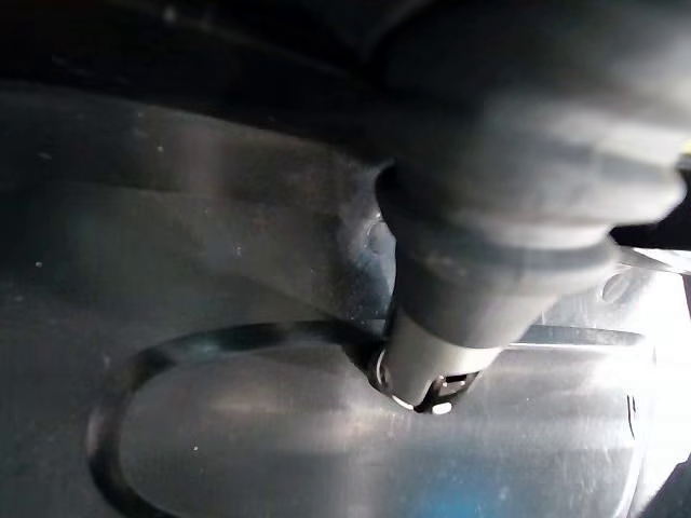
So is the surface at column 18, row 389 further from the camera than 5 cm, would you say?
yep
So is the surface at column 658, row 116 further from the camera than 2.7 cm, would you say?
yep
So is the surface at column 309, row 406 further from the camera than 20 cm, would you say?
nope
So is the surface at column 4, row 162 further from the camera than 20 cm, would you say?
nope
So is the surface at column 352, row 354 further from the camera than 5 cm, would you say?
yep
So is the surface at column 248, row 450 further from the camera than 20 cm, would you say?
nope
